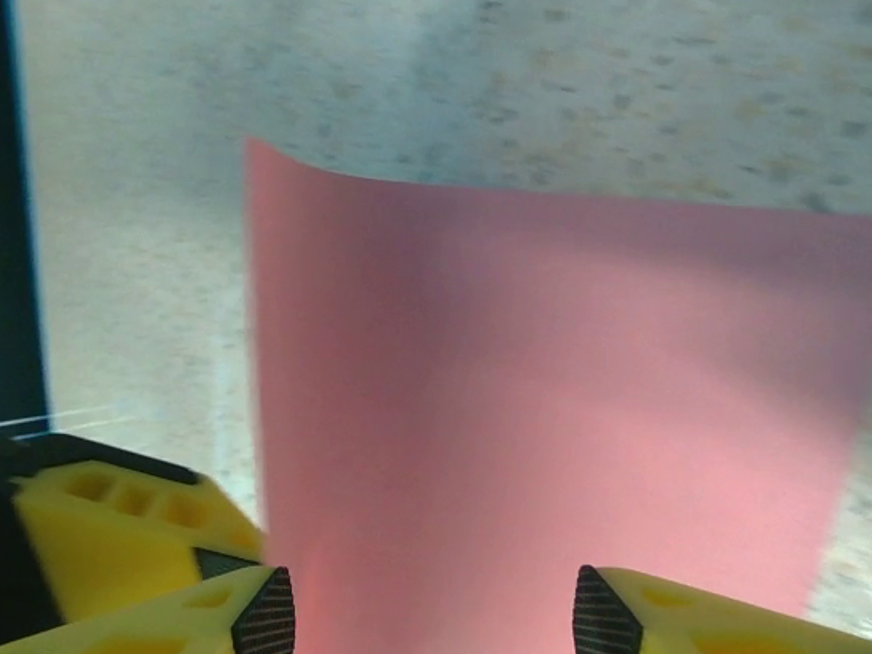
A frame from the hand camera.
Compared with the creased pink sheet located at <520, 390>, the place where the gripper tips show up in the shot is lower.
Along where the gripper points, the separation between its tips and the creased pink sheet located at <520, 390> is 7.4 cm.
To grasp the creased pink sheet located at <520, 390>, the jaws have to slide right.
